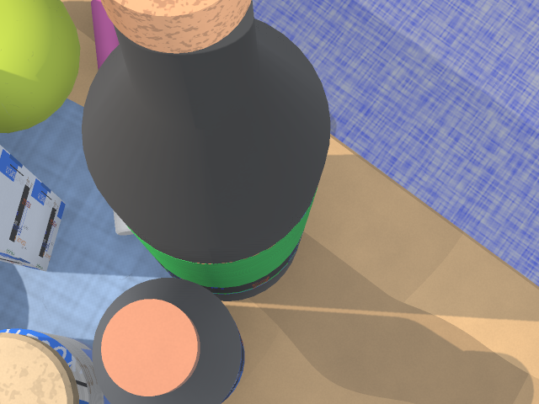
**Question:** Could you tell me how far apart the spot at (66,394) and the bottle at (207,140) really are?
**Answer:** ~158 millimetres

**Question:** Could you tell me how far apart the spot at (368,77) and the spot at (134,226) really are?
**Answer:** ~976 millimetres

**Question:** Could you tell me how far apart the spot at (66,360) and the spot at (221,139) really are?
**Answer:** ~170 millimetres

**Question:** Could you tell me how far apart the spot at (407,316) and the spot at (116,232) really are?
**Answer:** ~154 millimetres

**Question:** camera to the bottle at (207,140) distance pls
**Answer:** ~211 millimetres

**Question:** how far away is the spot at (66,394) from the camera in this shot
**Answer:** ~326 millimetres

**Question:** How far back from the lens is the spot at (66,360)?
**Answer:** ~346 millimetres

